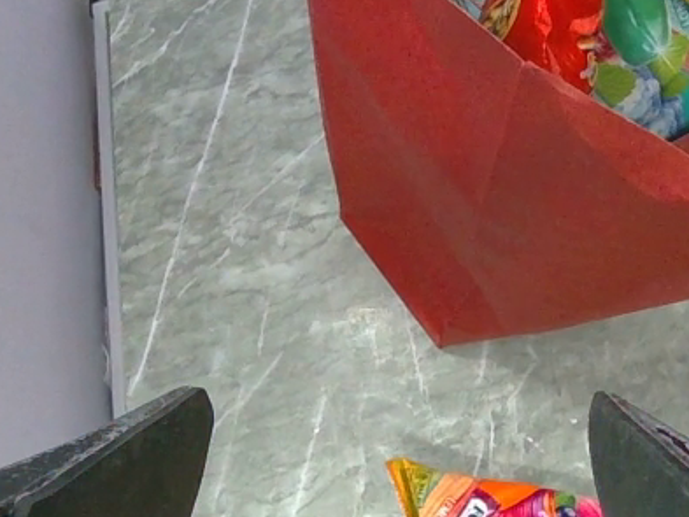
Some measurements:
1. what is distance between the point at (65, 349) and the point at (67, 65)
a: 0.222 metres
b: 0.057 metres
c: 0.112 metres
a
2. what is distance between the point at (607, 128) and the point at (92, 18)
a: 0.055 metres
b: 0.118 metres
c: 0.530 metres
d: 0.250 metres
c
3. what is distance between the point at (135, 347) and the point at (169, 435)
a: 1.572 metres
b: 0.353 metres
c: 0.745 metres
b
4. Tell me how far into the scene the point at (92, 18) sits, measured from the camera.
a: 0.388 metres
b: 0.593 metres
b
5. How much depth separates the point at (65, 349) from the point at (67, 65)?
a: 0.088 metres
b: 0.045 metres
a
6. Depth to the point at (558, 307), please.
a: 0.256 metres
b: 0.445 metres
a
7. Depth-wise, the point at (169, 435) or the point at (135, 347): which comes first?
a: the point at (169, 435)
b: the point at (135, 347)
a
8. So how far away from us is the point at (607, 128) in this picture?
a: 0.160 metres
b: 0.022 metres
c: 0.043 metres
d: 0.083 metres
a
